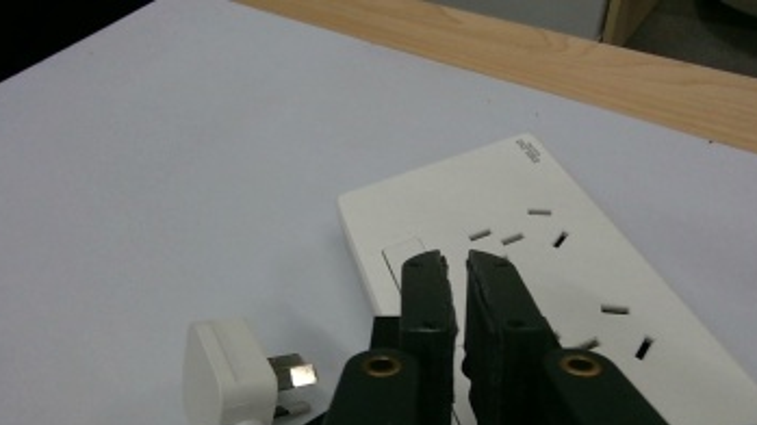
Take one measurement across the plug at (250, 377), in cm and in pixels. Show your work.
Real size ≈ 3.9 cm
Endpoints: (185, 375), (315, 379)
Apparent size = √((315 - 185)² + (379 - 375)²) = 130 px
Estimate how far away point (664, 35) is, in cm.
138.0
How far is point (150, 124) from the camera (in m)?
0.270
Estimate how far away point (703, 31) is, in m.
1.374
